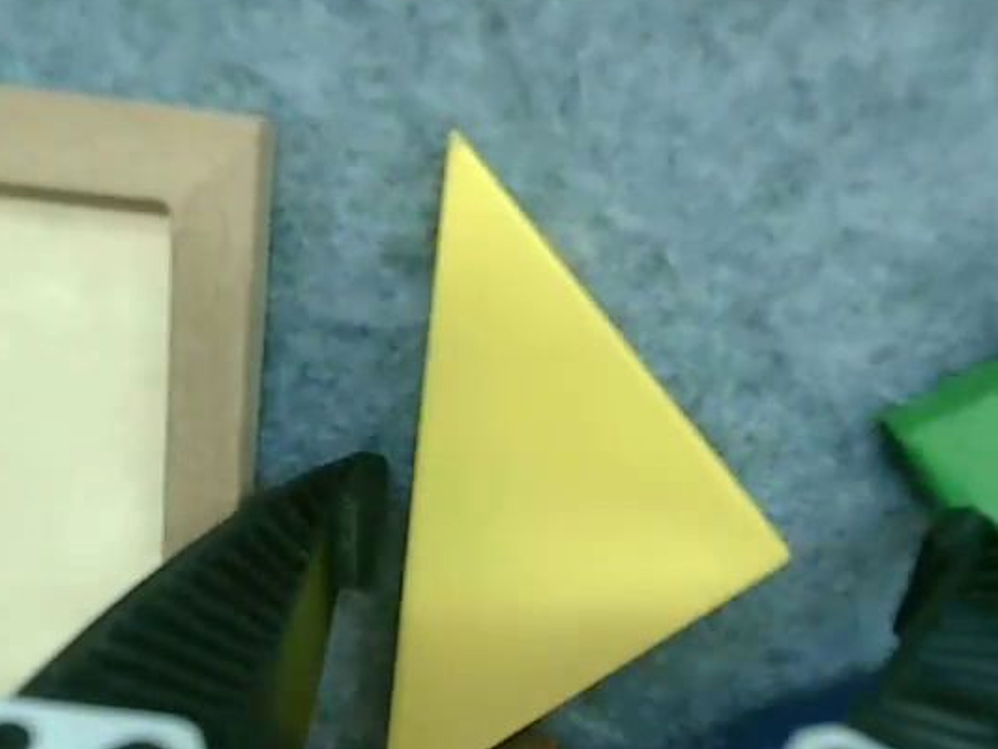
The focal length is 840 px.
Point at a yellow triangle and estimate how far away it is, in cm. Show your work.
Location: (549, 452)
Edge pixels: (417, 441), (727, 470)
Apparent span = √((727 − 417)² + (470 − 441)²) = 311 px
Actual span ≈ 3.8 cm
Depth = focal length × actual span ÷ apparent span = 840 × 3.8 ÷ 311 = 10.3 cm
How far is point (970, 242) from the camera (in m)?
0.103
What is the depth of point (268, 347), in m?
0.110
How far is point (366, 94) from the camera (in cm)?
9.9
